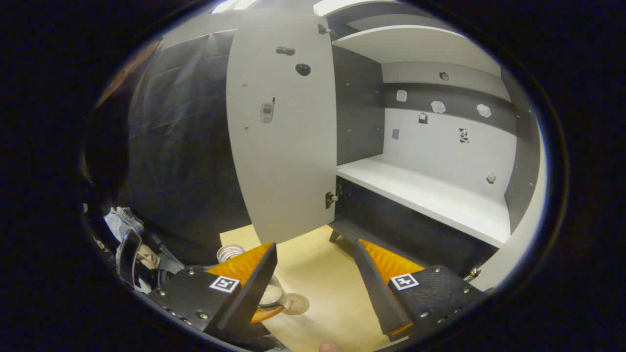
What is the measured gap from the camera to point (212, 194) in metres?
0.51

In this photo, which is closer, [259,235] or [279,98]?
[279,98]

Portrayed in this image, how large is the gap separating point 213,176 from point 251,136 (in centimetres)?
34.8

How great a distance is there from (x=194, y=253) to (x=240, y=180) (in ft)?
2.05

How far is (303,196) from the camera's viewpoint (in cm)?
37.2

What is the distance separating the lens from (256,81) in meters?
0.22

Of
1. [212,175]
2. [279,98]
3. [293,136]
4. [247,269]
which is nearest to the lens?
[247,269]

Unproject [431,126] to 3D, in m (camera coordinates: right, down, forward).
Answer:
(0.350, -0.176, 0.338)

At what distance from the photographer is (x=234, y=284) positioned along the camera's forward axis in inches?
2.49

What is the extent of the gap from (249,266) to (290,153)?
0.26m

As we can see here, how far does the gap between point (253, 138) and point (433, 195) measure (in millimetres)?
397

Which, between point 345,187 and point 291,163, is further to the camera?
point 345,187

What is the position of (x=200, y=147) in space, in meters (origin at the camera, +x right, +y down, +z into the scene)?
(-0.385, -0.125, 0.429)

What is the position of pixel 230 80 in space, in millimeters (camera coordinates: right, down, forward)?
(-146, -200, 197)

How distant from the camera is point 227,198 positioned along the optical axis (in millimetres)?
551

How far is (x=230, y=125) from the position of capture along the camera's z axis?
9.22 inches

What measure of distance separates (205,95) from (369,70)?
54.4 cm

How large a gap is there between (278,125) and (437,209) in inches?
14.02

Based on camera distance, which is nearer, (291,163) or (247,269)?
(247,269)

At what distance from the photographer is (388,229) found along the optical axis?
396 millimetres

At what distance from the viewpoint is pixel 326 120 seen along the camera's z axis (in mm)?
332

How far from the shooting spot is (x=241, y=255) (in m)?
0.11

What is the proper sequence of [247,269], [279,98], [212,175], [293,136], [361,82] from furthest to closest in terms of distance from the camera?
[212,175], [361,82], [293,136], [279,98], [247,269]
